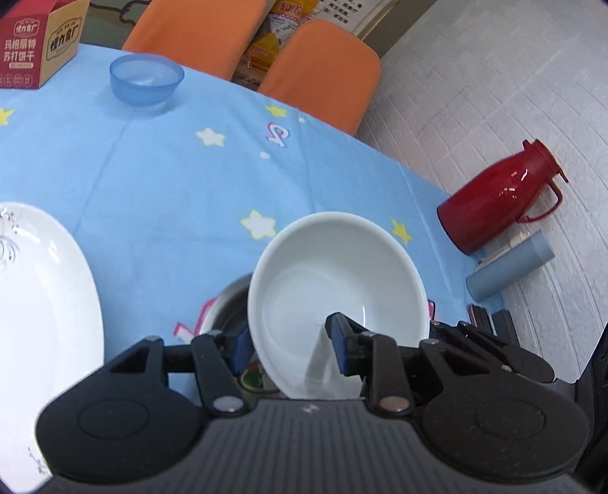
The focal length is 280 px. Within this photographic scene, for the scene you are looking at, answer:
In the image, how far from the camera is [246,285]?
0.605 feet

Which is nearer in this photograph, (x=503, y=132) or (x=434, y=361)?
(x=434, y=361)

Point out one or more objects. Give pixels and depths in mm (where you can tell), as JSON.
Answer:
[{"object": "red thermos jug", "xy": [498, 198], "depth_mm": 481}, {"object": "blue tablecloth", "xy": [171, 182], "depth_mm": 246}, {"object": "metal bowl", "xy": [227, 308], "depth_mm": 171}, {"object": "large white plate", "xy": [41, 304]}, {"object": "blue translucent bowl", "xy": [146, 81]}, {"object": "grey-blue bottle", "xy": [509, 269], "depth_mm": 423}]

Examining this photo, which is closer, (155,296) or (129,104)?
(155,296)

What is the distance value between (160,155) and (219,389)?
0.272 meters

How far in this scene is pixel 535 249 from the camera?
379mm

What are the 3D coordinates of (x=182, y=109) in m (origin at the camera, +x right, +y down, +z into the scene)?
(-0.172, -0.188, 0.308)

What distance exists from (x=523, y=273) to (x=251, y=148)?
1.622 ft

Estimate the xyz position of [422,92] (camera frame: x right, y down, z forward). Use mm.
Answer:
(403, -594, 869)

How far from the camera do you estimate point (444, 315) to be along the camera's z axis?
1.279 ft

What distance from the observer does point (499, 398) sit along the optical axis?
5.3 centimetres

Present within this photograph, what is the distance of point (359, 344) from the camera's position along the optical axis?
105 millimetres

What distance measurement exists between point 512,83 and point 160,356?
941 mm

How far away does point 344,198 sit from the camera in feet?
1.304

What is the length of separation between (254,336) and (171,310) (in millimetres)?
107

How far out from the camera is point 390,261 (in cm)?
17.3

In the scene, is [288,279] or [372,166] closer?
[288,279]

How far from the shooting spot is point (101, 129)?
221 mm
